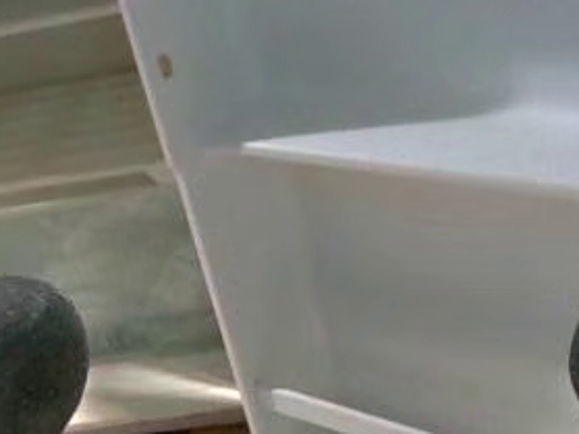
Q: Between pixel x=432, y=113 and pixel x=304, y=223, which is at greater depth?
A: pixel x=304, y=223
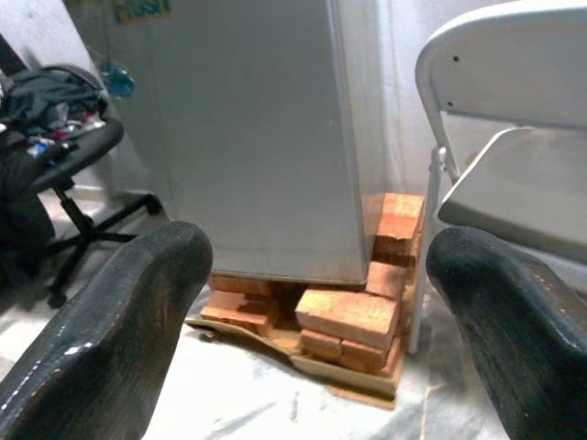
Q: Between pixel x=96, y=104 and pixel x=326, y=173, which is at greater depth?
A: pixel x=96, y=104
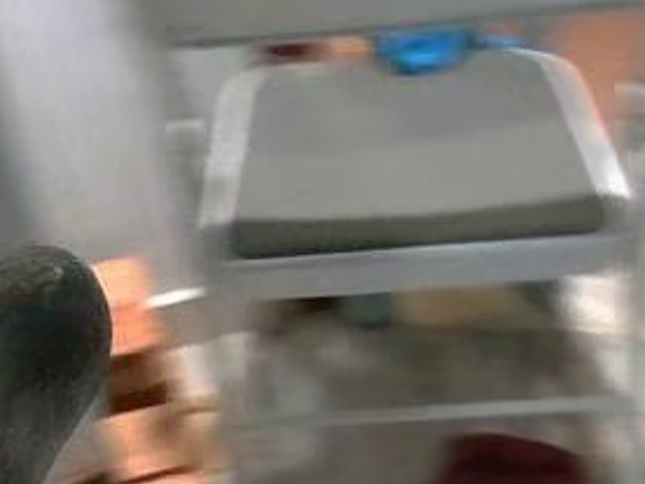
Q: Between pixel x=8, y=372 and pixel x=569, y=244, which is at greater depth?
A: pixel x=569, y=244
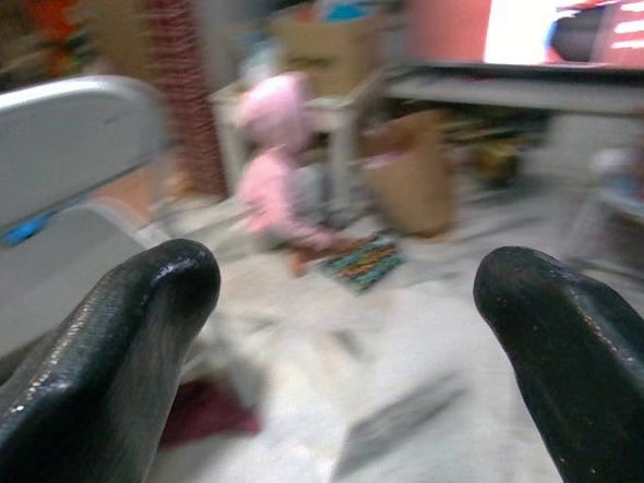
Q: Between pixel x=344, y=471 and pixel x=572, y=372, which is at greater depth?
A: pixel x=344, y=471
